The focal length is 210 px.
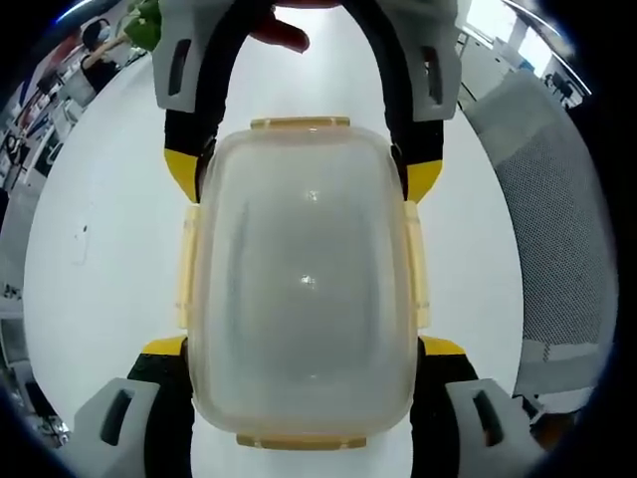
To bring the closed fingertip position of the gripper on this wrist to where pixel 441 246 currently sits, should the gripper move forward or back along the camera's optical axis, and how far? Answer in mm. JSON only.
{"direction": "forward", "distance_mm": 44}

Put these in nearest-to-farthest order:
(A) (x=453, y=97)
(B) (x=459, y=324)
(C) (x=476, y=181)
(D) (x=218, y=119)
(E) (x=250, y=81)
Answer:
1. (A) (x=453, y=97)
2. (D) (x=218, y=119)
3. (B) (x=459, y=324)
4. (C) (x=476, y=181)
5. (E) (x=250, y=81)

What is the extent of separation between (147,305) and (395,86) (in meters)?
0.255

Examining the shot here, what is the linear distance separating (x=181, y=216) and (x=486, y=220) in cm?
32.4

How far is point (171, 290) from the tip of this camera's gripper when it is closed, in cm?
12.9

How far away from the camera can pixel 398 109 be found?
0.086 meters

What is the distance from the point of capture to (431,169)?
0.359ft

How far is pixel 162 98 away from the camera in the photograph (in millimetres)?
69

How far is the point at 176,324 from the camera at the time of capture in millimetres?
146

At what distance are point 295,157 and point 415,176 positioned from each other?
0.092m

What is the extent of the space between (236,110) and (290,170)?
15.4 cm

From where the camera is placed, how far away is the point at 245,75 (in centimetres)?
25.2

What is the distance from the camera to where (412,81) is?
0.068 metres

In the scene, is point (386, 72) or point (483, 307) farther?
point (483, 307)

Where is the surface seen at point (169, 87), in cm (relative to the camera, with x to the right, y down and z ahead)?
(-7.0, -7.5, 6.4)

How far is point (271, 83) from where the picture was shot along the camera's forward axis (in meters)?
0.239

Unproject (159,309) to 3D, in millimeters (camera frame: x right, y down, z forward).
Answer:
(-142, 64, 152)

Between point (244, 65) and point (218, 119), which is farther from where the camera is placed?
point (244, 65)

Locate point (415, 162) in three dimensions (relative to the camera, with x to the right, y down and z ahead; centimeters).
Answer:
(6.1, -4.6, 10.7)

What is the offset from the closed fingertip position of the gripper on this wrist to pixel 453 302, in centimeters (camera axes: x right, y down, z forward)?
(13.0, 0.5, 2.8)

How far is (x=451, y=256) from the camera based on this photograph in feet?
0.541

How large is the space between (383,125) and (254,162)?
0.158 metres

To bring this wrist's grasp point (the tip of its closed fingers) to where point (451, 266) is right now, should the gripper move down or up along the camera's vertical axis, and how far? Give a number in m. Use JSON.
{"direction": "up", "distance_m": 0.027}

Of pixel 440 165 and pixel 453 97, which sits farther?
pixel 440 165

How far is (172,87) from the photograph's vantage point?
0.065 m

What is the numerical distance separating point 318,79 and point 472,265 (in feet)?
1.015

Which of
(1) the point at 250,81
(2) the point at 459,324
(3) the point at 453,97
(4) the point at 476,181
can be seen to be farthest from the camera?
(1) the point at 250,81
